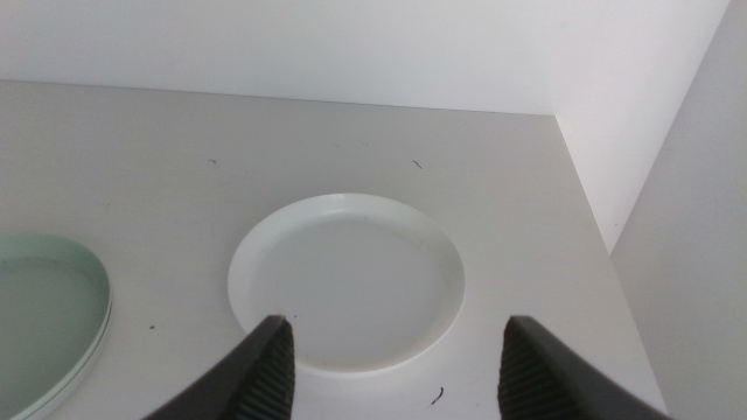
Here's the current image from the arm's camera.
distance from fingertips to the mint green bowl at <55, 291> - 38.6cm
